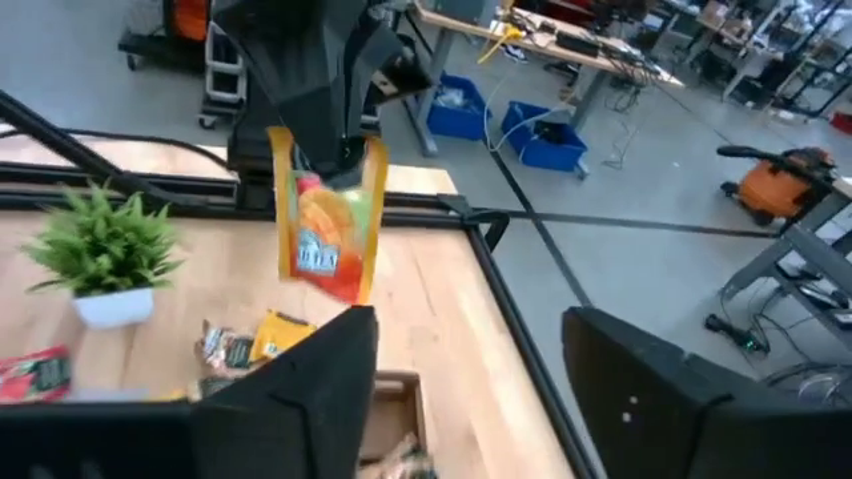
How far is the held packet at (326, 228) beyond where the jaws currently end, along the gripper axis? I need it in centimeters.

9.1 cm

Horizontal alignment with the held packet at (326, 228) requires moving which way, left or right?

left

